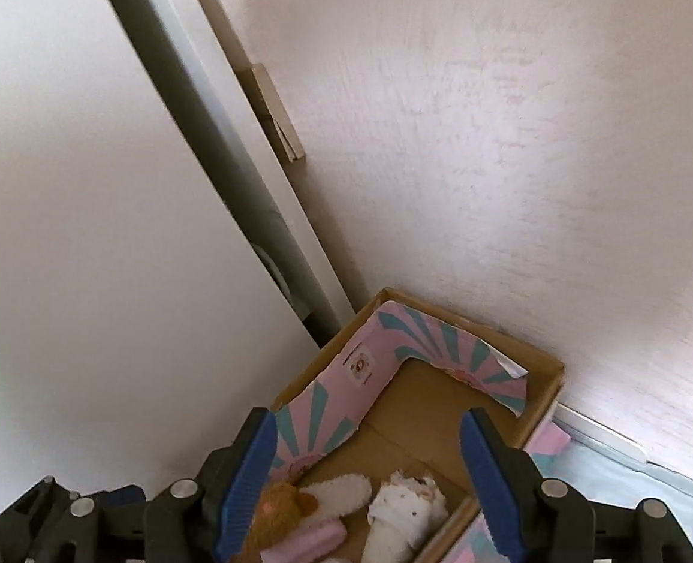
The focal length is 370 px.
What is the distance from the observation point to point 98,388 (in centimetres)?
18.7

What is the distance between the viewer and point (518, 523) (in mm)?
58

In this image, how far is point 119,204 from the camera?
6.98 inches

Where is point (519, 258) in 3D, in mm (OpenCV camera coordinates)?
(86, -13, 170)

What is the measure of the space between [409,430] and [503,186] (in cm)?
25.0

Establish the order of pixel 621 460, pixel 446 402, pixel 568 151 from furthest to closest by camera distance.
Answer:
pixel 446 402 → pixel 621 460 → pixel 568 151

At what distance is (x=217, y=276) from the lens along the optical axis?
0.236 metres

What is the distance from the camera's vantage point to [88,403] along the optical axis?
0.601 feet

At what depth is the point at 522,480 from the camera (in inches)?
2.73

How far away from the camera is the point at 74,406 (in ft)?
0.576

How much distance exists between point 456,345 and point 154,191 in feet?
0.770

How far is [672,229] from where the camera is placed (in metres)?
0.094

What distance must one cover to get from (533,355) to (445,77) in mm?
174

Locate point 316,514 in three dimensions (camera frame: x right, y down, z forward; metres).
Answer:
(-0.029, 0.200, 0.271)

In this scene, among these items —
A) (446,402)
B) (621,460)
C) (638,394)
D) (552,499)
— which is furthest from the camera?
(446,402)

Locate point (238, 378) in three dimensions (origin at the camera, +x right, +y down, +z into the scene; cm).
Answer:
(-8.4, 7.3, 26.8)

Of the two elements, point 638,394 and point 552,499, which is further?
point 638,394

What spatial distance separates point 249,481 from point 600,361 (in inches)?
7.48

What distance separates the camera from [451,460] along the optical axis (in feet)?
0.952

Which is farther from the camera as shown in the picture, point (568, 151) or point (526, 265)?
point (526, 265)
